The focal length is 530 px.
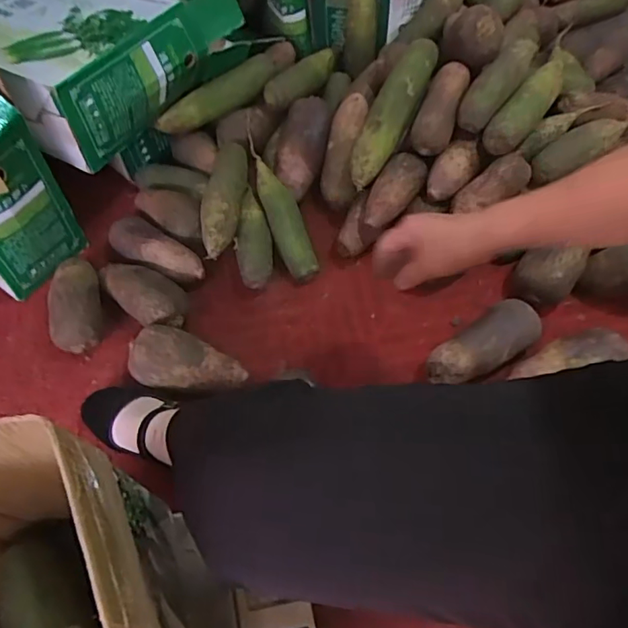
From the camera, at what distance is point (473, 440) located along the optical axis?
13.59 inches

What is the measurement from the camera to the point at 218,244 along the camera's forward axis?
0.773m

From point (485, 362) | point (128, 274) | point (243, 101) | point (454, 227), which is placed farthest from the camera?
point (243, 101)

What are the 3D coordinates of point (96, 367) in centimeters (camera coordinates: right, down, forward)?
(-31.6, 7.8, 77.0)

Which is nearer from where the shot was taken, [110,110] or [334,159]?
[110,110]

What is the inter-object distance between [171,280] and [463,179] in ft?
1.509

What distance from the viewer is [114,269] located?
791 millimetres

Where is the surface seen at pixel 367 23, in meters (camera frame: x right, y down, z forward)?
(0.087, -0.472, 0.863)

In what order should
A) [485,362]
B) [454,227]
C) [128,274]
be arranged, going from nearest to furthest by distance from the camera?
[454,227] → [485,362] → [128,274]

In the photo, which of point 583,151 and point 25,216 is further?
point 583,151

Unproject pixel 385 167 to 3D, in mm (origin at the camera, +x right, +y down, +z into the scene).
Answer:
(106, -217, 786)

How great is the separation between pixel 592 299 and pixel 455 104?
34.9 centimetres

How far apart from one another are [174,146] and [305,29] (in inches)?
12.85

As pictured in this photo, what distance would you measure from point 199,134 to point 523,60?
532 millimetres

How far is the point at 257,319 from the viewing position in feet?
2.647

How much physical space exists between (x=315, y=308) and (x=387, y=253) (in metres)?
0.277

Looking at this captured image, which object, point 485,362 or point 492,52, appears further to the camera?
point 492,52

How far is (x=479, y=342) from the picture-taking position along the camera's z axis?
0.688 meters

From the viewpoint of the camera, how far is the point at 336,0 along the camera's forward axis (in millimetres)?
930

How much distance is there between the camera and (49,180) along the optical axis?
0.736 meters

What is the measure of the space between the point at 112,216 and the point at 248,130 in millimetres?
289

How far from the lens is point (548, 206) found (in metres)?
0.426

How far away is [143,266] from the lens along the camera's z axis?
0.788m
